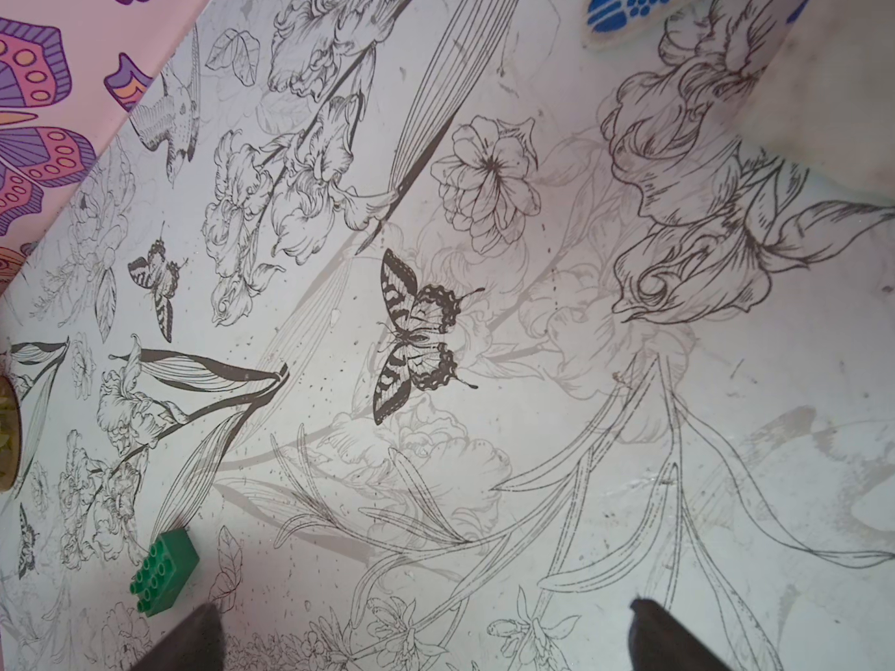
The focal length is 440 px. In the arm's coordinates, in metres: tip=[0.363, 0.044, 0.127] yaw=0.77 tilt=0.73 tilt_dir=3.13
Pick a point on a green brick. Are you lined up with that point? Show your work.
Green brick: pixel (160, 577)
Spot straight below the gripper: (570, 508)
Offset right in the image: about -0.306 m
Offset up in the image: about -0.090 m
Image right, in the arm's axes = (cos(yaw), sin(yaw)) = (cos(0.77), sin(0.77)) = (0.718, 0.696)
Image up, in the arm's axes = (-sin(yaw), cos(yaw)) = (-0.696, 0.718)
Move = offset right * image right + offset up * image up = -0.306 * (0.718, 0.696) + (-0.090) * (-0.696, 0.718) = (-0.157, -0.278) m
Goal = tip + move = (0.363, 0.044) + (-0.157, -0.278) = (0.206, -0.234) m
Distance to move = sqrt((-0.157)^2 + (-0.278)^2) = 0.319 m
Lined up (within 0.02 m)? 0.319 >= 0.02, so no
